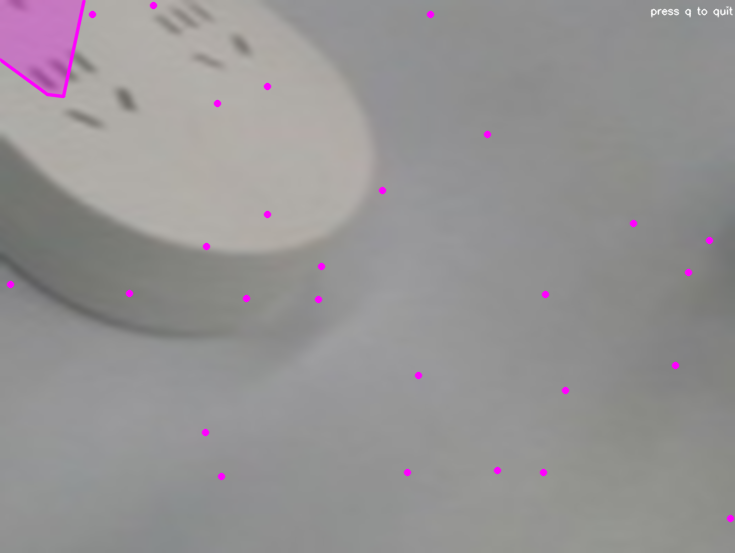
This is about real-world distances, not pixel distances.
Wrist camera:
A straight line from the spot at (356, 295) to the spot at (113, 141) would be 79 millimetres long.
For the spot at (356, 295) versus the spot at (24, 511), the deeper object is the spot at (356, 295).
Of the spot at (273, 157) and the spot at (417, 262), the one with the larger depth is the spot at (417, 262).
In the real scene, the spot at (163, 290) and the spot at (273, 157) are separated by 43 millimetres, point to point.
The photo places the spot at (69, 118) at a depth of 254 millimetres.
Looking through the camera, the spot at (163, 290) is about 255 millimetres away.
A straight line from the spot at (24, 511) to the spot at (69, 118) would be 84 millimetres long.
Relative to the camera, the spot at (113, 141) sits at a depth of 256 millimetres.
